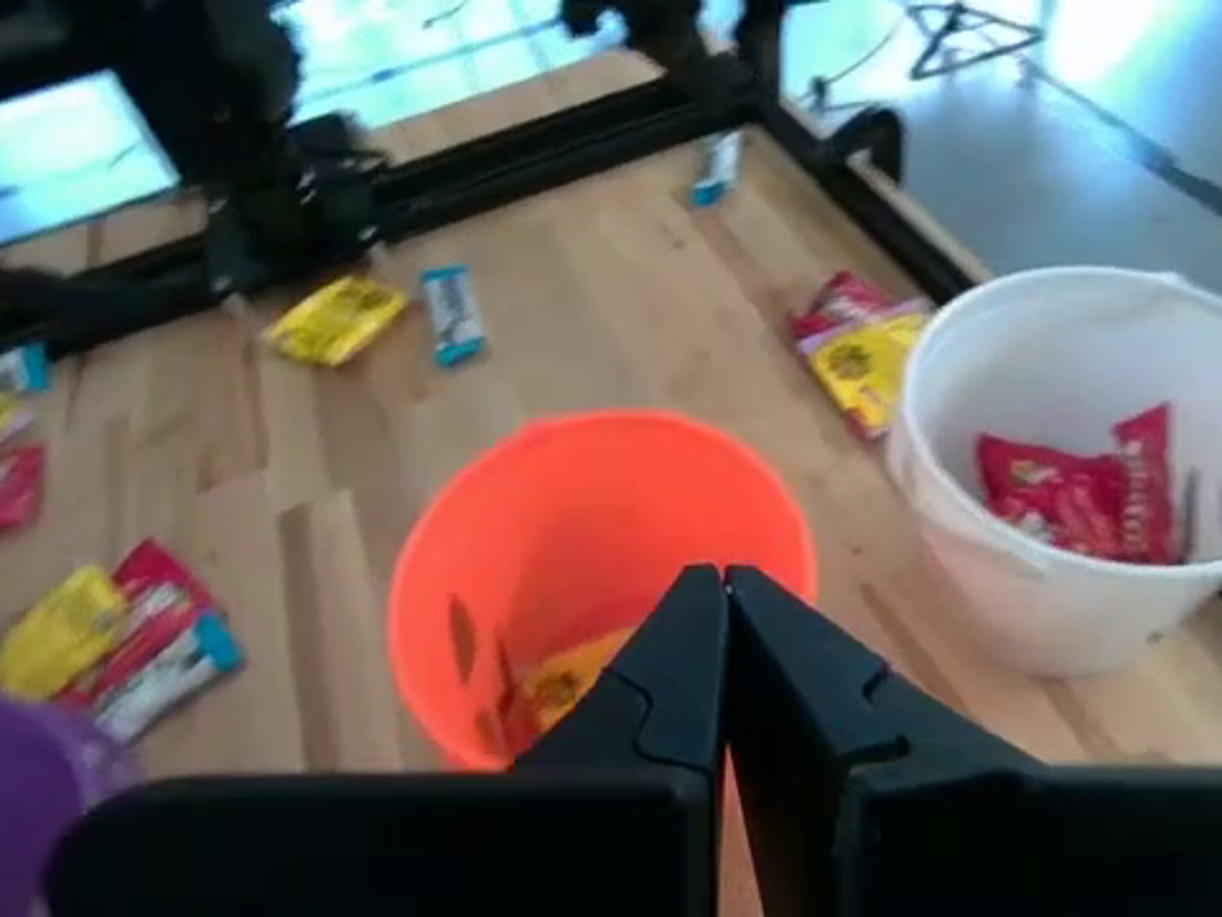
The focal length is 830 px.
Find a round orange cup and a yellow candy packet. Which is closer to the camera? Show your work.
Round orange cup: at (612, 497), depth ~ 34.8 cm
Yellow candy packet: at (334, 322), depth ~ 55.5 cm
Compare the depths: 34.8 < 55.5
Closer to the camera: round orange cup
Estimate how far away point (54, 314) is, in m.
0.568
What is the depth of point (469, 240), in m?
0.608
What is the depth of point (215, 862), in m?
0.035
